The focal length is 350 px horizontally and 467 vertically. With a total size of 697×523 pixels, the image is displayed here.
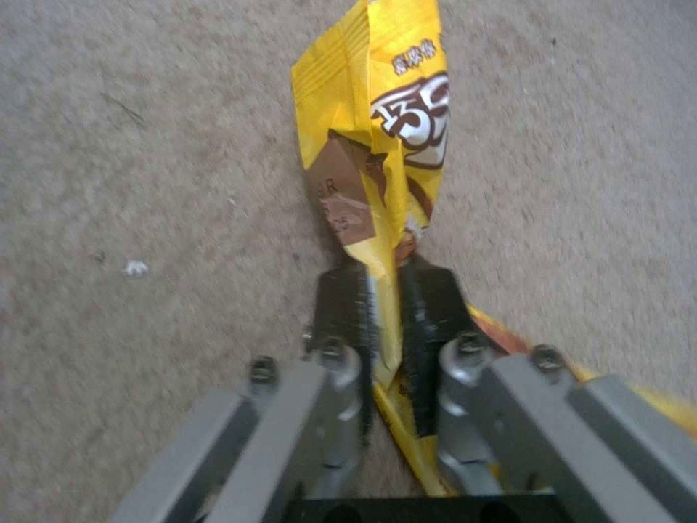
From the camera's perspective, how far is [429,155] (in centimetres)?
11.9

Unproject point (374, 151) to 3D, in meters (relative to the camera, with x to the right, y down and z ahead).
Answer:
(0.009, -0.028, 0.118)

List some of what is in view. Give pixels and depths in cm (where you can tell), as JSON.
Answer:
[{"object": "yellow snack packet", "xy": [385, 146], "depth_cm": 11.5}, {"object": "floor", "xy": [145, 181]}]

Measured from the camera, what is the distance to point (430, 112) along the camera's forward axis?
0.115m

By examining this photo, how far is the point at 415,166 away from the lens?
119mm

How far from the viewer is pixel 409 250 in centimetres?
12.8

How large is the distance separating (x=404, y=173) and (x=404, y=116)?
14mm

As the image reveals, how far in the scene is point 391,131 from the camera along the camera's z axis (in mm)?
113

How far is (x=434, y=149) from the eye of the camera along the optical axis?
0.118 meters

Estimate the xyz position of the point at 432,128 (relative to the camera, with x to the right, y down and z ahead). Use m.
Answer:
(0.028, -0.033, 0.116)

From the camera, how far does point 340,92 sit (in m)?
0.124

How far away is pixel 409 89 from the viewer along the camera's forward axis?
0.114m
